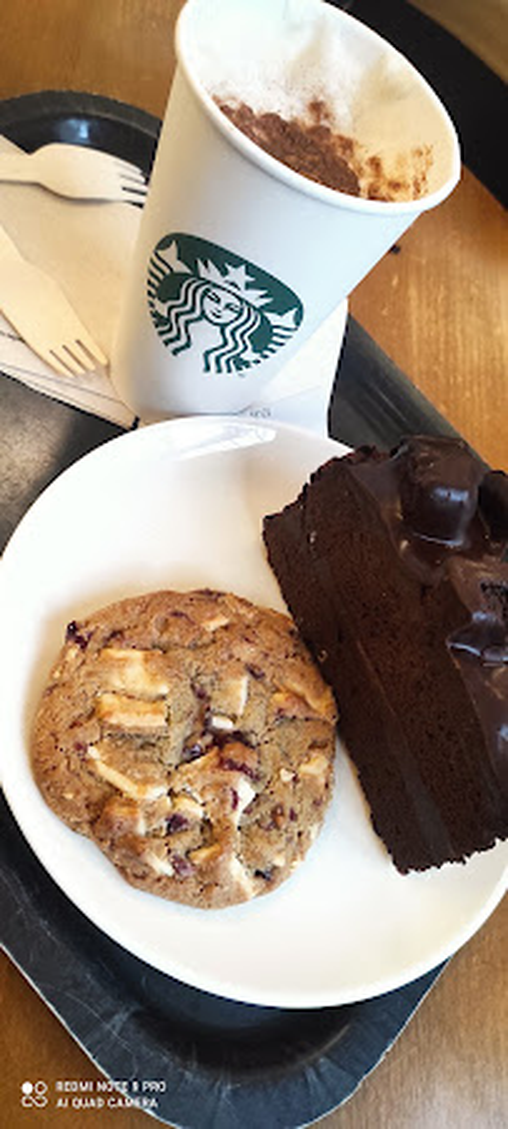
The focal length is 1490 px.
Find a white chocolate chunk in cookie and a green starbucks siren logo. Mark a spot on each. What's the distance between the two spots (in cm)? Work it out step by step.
White chocolate chunk in cookie: pixel (123, 779), depth: about 44.5 cm
Green starbucks siren logo: pixel (218, 304), depth: about 45.0 cm
Offset across the image: about 14.6 cm
Depth offset = 45.0 - 44.5 = 0.5 cm
Distance = sqrt(offset across the image^2 + depth offset^2) = sqrt(14.6^2 + 0.5^2) = 14.6 cm
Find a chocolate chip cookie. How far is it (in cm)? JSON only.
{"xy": [188, 744], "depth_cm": 45.6}
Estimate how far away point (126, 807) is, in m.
0.44
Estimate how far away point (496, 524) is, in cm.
45.5
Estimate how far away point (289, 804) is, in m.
0.47
